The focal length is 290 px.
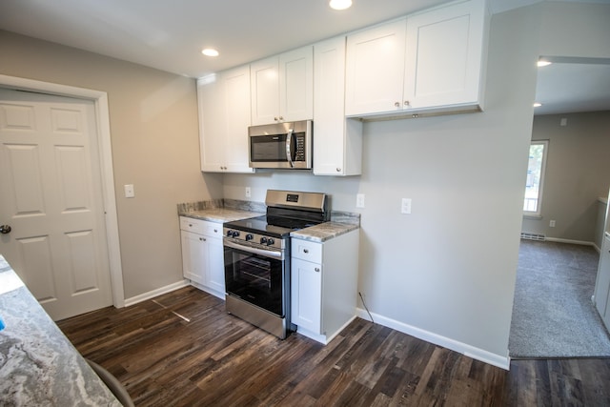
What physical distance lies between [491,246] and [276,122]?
2029 millimetres

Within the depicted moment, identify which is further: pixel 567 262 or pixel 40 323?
pixel 567 262

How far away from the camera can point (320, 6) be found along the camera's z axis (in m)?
1.87

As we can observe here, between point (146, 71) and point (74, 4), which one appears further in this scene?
point (146, 71)

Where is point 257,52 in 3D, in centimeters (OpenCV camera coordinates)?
(-43, -136, 266)

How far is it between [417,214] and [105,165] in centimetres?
289

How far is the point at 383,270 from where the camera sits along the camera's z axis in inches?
104

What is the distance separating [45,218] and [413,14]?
336 centimetres

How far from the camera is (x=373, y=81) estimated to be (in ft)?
7.09

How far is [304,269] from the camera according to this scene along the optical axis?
237cm

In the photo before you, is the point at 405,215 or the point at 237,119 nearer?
the point at 405,215

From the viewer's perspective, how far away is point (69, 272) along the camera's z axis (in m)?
2.74

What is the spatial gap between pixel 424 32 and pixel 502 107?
73cm

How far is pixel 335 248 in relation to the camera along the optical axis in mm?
2406

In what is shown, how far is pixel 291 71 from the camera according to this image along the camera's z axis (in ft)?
8.50

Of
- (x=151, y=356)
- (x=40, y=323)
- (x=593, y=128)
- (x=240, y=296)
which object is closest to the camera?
(x=40, y=323)

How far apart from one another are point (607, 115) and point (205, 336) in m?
6.98

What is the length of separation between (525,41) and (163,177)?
11.0 feet

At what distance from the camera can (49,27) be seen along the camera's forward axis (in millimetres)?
2158

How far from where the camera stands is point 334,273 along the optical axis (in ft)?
7.95

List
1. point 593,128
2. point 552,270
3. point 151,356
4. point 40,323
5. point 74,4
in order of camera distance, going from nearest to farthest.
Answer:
point 40,323 → point 74,4 → point 151,356 → point 552,270 → point 593,128

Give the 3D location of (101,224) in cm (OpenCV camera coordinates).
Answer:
(-200, 21, 288)

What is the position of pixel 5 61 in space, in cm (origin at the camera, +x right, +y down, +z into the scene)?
(-228, -108, 223)
